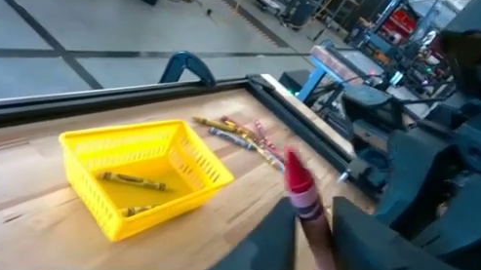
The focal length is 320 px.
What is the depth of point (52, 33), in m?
1.962
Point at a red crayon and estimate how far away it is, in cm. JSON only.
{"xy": [304, 196], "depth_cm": 8.5}
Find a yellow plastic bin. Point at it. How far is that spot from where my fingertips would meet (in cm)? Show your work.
Where the fingertips would meet: at (315, 213), depth ≈ 11.0 cm
Yellow plastic bin: at (157, 151), depth ≈ 41.1 cm
Forward = object depth - fingertip depth = 41.1 - 11.0 = 30.1 cm
Right of the fingertips ≈ -17.7 cm
Down from the fingertips ≈ -2.8 cm
Total distance = √(forward² + right² + down²) = √(30.1² + (-17.7)² + (-2.8)²) = 35.0 cm
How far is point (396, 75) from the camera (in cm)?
159.7
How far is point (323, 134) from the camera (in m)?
0.761
